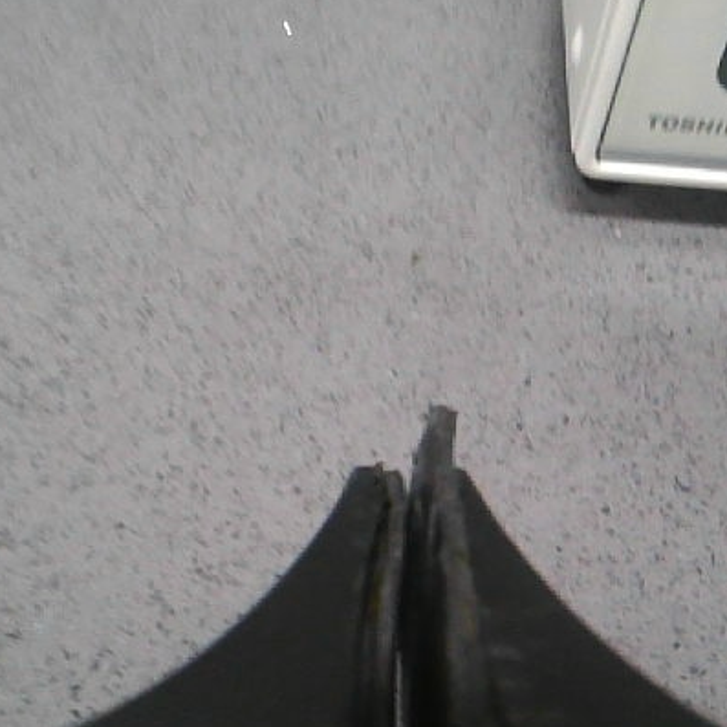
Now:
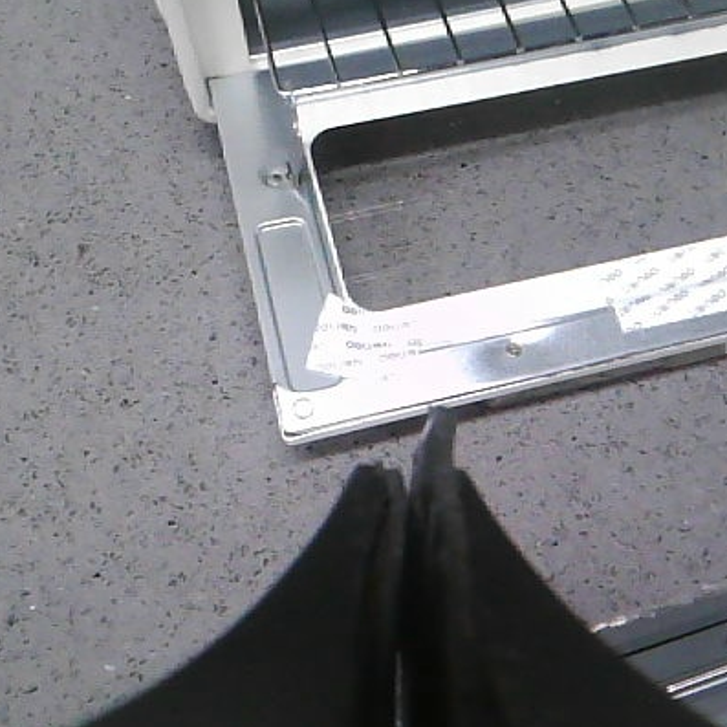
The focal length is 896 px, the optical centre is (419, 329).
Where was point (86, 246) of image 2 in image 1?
[421, 256]
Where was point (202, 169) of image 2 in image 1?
[549, 218]
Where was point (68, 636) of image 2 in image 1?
hidden
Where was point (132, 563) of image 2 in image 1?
hidden
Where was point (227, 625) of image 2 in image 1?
hidden
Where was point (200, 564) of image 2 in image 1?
hidden
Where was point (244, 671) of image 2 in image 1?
on the gripper
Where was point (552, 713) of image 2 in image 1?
on the gripper
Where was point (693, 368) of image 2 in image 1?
out of view
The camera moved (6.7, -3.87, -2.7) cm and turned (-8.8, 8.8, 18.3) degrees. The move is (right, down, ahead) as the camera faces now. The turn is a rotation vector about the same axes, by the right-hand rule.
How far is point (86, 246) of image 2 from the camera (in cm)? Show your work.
In image 1: (421, 256)
Lens distortion: small
Without the rotation = (421, 256) rotated by (8.8, -8.8, -18.3) degrees = (236, 140)
Shift in x = 236 - 86 = 150 px
Pixels from centre = 236 - 419 = -183 px
Depth = (focal length * move right - pixels from centre * move ahead) / shift = (896 * 6.7 - (-183) * (-2.7)) / 150 = (6003.2 - 494.1) / 150 = 5509.1 / 150 = 36.7 cm
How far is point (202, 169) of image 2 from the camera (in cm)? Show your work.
In image 1: (549, 218)
Lens distortion: small
Without the rotation = (549, 218) rotated by (8.8, -8.8, -18.3) degrees = (350, 63)
Shift in x = 350 - 202 = 148 px
Pixels from centre = 350 - 419 = -69 px
Depth = (focal length * move right - pixels from centre * move ahead) / shift = (896 * 6.7 - (-69) * (-2.7)) / 148 = (6003.2 - 186.3) / 148 = 5816.9 / 148 = 39.3 cm
